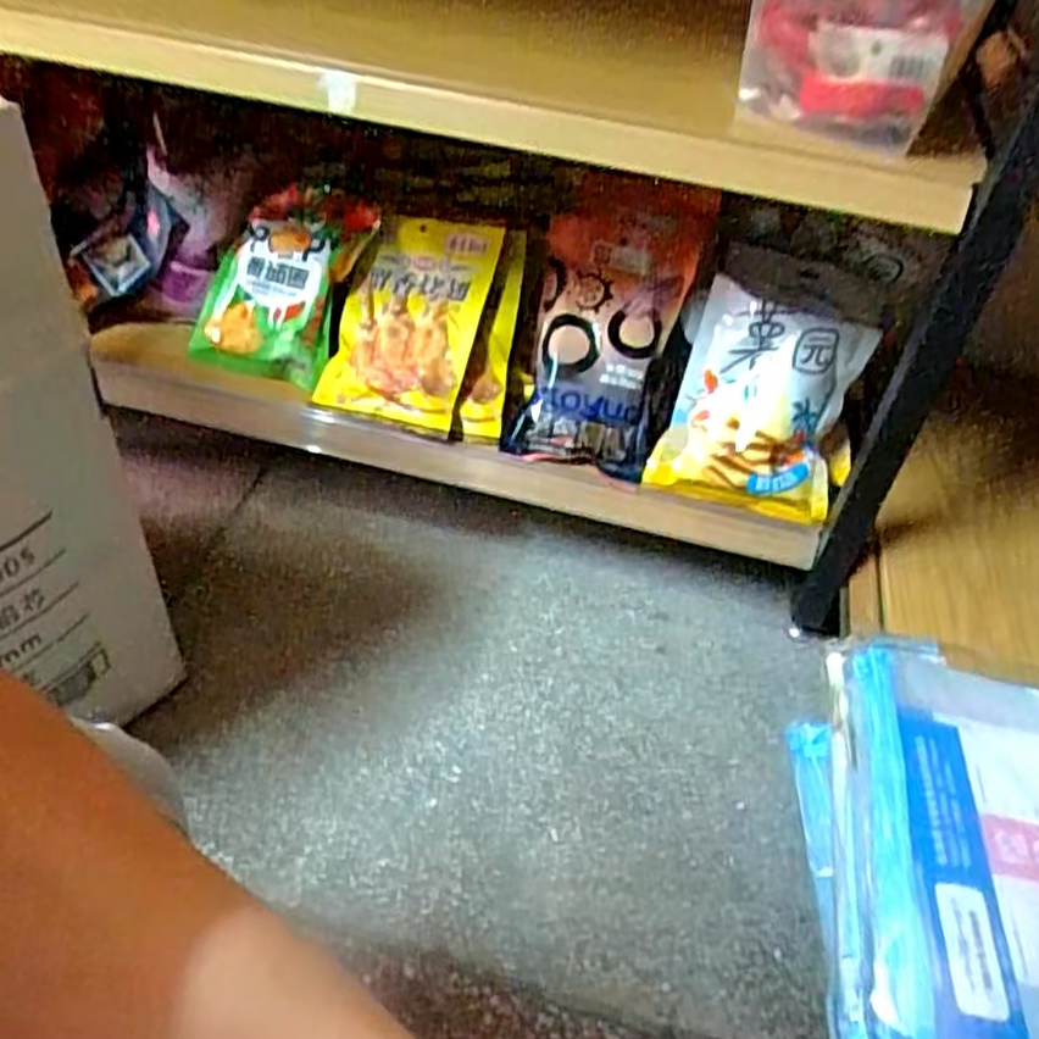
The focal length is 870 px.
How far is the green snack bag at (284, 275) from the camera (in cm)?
86.8
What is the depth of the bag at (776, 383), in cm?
82.4
